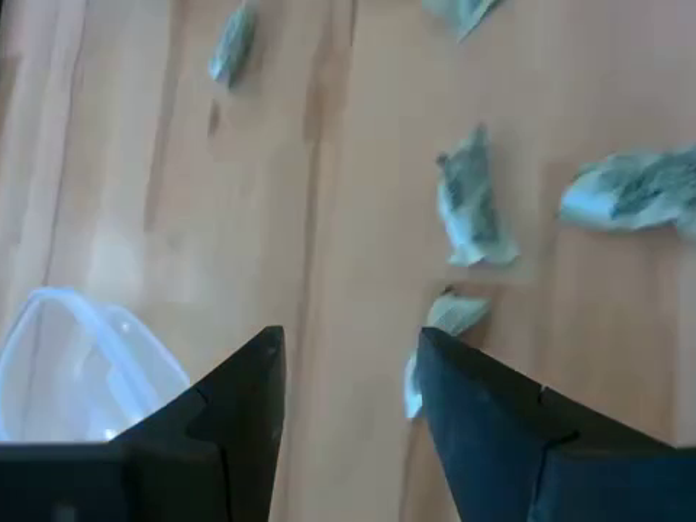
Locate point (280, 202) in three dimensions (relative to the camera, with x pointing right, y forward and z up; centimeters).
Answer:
(-3.4, 22.9, 2.9)

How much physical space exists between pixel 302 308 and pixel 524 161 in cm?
11.1

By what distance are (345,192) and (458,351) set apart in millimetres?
134

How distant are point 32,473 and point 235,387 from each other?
4.0 centimetres

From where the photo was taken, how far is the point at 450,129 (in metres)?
0.198

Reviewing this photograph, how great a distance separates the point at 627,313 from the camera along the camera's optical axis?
16.3cm

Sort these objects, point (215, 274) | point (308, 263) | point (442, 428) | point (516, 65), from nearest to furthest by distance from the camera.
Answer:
point (442, 428)
point (516, 65)
point (308, 263)
point (215, 274)

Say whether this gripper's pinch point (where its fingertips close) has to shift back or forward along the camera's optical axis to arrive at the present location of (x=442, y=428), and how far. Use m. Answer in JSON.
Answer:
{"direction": "back", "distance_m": 0.018}

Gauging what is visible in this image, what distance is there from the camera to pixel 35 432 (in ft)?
0.939

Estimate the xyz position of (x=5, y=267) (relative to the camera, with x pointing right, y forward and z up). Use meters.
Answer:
(-0.255, 0.326, -0.005)

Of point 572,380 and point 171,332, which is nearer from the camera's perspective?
point 572,380

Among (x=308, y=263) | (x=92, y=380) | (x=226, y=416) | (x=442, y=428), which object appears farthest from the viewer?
(x=92, y=380)

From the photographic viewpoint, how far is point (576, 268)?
0.172 metres

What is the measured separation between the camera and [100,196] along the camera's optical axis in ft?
0.949

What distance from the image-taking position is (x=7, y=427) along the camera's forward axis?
30.1cm

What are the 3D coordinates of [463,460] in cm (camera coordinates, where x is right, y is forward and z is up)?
(2.0, 8.3, -3.5)

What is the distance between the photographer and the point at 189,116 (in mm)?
265

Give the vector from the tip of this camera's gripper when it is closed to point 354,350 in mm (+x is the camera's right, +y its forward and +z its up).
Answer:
(1, 92, -18)

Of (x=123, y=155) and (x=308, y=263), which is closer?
(x=308, y=263)

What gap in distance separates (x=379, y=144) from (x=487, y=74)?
0.051 metres

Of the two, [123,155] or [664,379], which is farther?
[123,155]

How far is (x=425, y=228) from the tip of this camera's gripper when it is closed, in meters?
0.098

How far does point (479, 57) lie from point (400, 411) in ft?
0.486

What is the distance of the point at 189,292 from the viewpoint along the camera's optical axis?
246 millimetres

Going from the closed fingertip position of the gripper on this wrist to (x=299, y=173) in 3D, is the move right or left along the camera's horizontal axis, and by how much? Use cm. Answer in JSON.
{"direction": "left", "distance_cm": 2.5}

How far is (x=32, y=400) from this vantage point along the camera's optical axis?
29.2 cm
